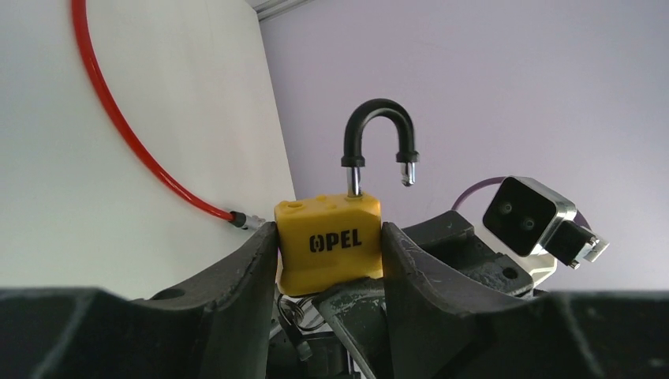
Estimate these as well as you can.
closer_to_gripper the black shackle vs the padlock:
the padlock
